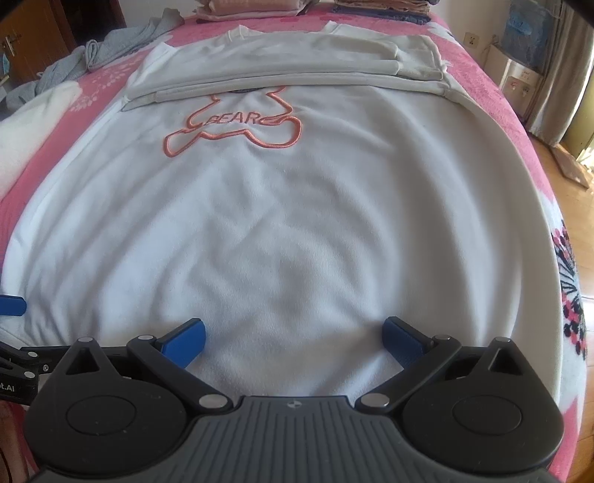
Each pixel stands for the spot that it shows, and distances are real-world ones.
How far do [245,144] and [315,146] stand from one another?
0.058 m

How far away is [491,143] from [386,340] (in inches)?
8.15

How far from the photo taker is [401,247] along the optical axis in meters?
0.163

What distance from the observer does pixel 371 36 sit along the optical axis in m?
0.334

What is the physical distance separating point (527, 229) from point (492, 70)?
1568mm

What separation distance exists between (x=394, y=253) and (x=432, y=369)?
10.0cm

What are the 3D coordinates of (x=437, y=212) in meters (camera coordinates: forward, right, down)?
(0.166, 0.095, -0.028)

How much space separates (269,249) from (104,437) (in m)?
0.139

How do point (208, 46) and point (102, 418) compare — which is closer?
point (102, 418)

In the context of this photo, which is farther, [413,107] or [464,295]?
[413,107]

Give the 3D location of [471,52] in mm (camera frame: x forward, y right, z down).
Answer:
(1010, 1007, -1154)

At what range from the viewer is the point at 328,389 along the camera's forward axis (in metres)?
0.125

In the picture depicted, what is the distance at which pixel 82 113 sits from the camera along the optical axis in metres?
0.313

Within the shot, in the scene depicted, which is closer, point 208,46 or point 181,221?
point 181,221

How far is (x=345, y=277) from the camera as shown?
156mm

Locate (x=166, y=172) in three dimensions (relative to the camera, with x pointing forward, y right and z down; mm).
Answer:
(210, -107, -69)

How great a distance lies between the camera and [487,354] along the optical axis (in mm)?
69

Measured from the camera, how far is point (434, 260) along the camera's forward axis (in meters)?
0.155

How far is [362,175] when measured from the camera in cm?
19.3

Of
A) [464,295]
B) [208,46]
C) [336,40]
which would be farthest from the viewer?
[208,46]

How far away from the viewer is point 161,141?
0.239 m

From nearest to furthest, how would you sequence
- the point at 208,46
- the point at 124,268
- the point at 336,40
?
1. the point at 124,268
2. the point at 336,40
3. the point at 208,46

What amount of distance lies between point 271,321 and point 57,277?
19.1cm
